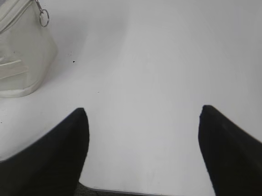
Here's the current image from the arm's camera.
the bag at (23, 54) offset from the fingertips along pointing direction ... 20.2 cm
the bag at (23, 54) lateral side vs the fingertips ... Left
